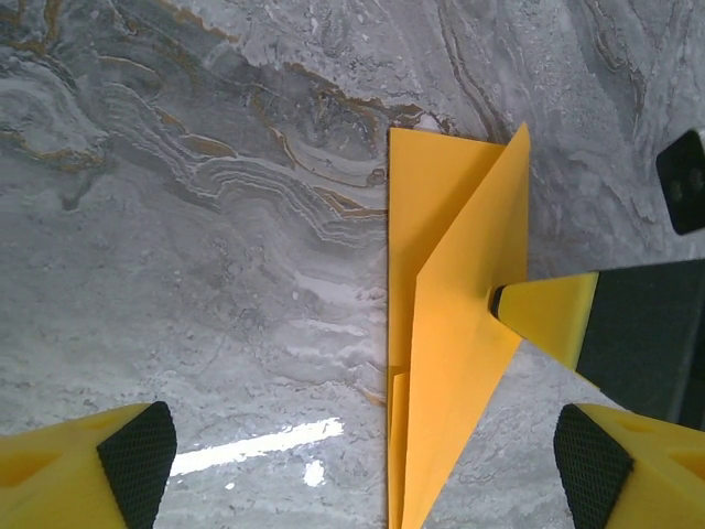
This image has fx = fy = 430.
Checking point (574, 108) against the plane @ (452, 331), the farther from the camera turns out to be point (574, 108).
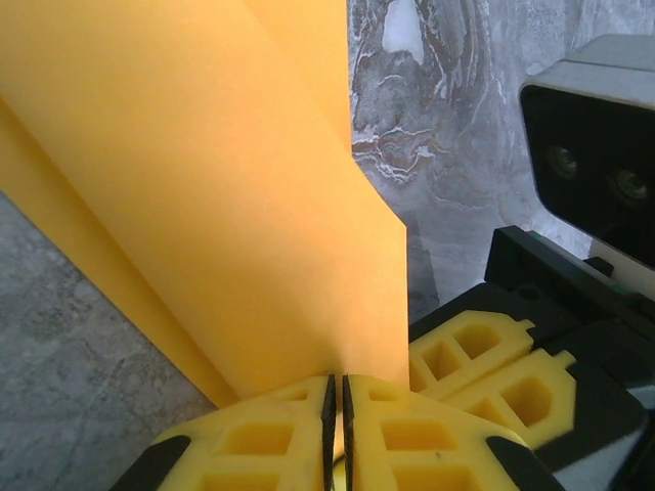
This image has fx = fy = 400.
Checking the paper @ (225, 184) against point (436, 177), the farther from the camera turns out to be point (436, 177).
